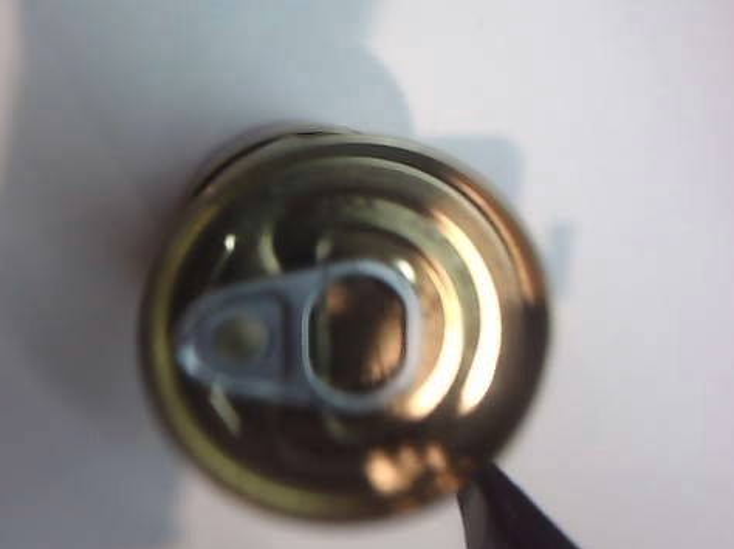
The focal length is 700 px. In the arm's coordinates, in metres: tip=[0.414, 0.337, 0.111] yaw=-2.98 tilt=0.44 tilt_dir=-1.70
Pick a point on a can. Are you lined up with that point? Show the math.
Can: pixel (344, 328)
Where the gripper would land: (203, 480)
Offset right in the image ≈ 0.018 m
Offset up in the image ≈ 0.022 m
Image right, in the arm's axes = (cos(yaw), sin(yaw)) = (cos(-2.98), sin(-2.98)) = (-0.987, -0.161)
Image up, in the arm's axes = (-sin(yaw), cos(yaw)) = (0.161, -0.987)
Move = offset right · image right + offset up · image up = 0.018 · (-0.987, -0.161) + 0.022 · (0.161, -0.987) = (-0.014, -0.025) m
Goal = tip + move = (0.414, 0.337) + (-0.014, -0.025) = (0.400, 0.312) m
Distance to move = √((-0.014)² + (-0.025)²) = 0.029 m
Lined up (within 0.02 m)? 0.029 ≥ 0.02, so no
